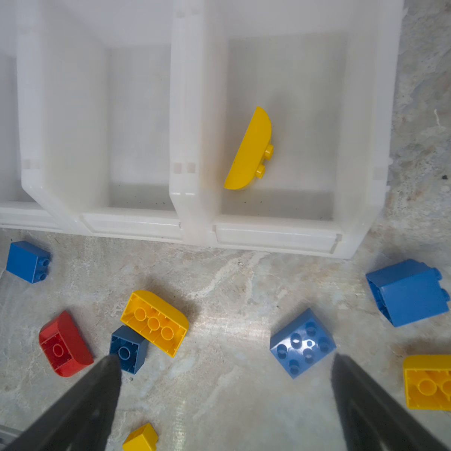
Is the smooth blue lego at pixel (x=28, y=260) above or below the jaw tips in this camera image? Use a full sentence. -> In the camera image, the smooth blue lego at pixel (x=28, y=260) is above the jaw tips.
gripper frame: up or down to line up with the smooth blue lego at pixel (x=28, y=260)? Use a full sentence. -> To aim directly at the smooth blue lego at pixel (x=28, y=260), the end effector must shift, in its own frame, down.
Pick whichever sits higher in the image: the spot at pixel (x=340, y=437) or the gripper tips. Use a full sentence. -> In the image, the gripper tips appear higher than the spot at pixel (x=340, y=437).
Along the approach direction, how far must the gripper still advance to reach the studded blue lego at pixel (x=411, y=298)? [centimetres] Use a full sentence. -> The studded blue lego at pixel (x=411, y=298) lies ahead of the gripper tips, along the gripper axis, by 8.4 centimetres.
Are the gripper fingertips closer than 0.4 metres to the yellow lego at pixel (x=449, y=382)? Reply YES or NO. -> YES
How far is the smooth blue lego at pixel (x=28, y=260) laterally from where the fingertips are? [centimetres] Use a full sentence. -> For the fingers to line up with the smooth blue lego at pixel (x=28, y=260), the hand should shift 22.4 centimetres to the left.
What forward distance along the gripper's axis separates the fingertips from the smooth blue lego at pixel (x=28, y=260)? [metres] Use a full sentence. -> The gripper's remaining advance to be level with the smooth blue lego at pixel (x=28, y=260) is 0.167 metres.
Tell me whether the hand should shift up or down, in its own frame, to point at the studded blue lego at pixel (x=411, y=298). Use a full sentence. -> In the end effector's frame, the vertical direction toward the studded blue lego at pixel (x=411, y=298) is down.
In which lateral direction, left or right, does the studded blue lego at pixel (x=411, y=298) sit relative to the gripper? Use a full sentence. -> Relative to my fingers, the studded blue lego at pixel (x=411, y=298) is on my right.
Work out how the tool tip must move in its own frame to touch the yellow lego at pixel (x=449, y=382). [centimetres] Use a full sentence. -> In gripper coordinates, the offset from the fingertips to the yellow lego at pixel (x=449, y=382) is 17.1 centimetres to the right, 10.5 centimetres down and 6.6 centimetres forward.
